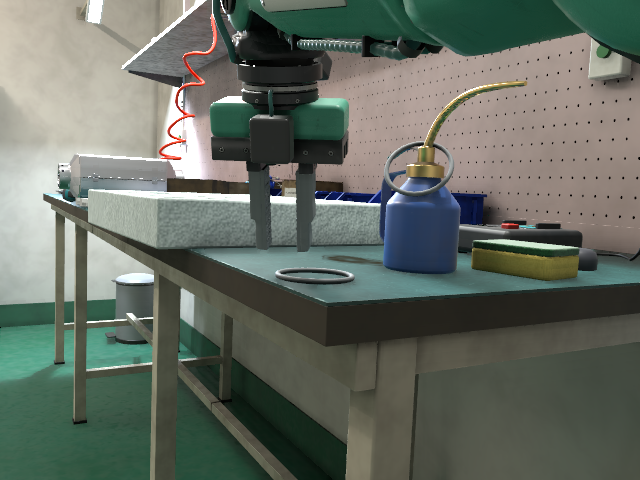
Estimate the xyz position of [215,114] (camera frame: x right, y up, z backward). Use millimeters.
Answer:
(-85, 102, -477)

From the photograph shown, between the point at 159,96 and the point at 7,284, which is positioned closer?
the point at 7,284

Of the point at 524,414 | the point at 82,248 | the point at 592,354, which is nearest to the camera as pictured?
the point at 592,354

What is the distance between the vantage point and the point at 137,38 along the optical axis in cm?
380.2

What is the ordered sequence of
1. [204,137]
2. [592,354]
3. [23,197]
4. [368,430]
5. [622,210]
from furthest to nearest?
[23,197] > [204,137] > [592,354] > [622,210] > [368,430]

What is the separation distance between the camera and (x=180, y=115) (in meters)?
3.430

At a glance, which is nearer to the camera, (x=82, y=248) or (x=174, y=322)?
(x=174, y=322)

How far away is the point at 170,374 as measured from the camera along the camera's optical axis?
1101 millimetres

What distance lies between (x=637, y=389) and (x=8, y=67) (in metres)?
3.667

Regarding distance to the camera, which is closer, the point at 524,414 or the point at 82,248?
the point at 524,414

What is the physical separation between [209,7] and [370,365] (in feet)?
5.505

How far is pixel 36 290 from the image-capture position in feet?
11.998

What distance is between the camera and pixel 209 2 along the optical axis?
1806 mm

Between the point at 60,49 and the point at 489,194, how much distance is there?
10.733 ft

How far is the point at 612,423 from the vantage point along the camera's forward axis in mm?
1038

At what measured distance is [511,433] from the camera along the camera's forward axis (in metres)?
1.241

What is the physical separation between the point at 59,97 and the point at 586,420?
11.517ft

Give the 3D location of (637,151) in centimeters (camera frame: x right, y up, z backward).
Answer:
(49.7, 13.9, -91.5)

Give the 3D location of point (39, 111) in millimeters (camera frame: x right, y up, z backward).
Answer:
(-1714, 785, -3568)

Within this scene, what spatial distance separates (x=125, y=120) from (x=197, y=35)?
179.2 centimetres

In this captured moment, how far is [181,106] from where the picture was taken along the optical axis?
3130 millimetres

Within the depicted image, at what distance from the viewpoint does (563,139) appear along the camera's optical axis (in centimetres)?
103.3

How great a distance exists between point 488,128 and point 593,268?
22.51 inches
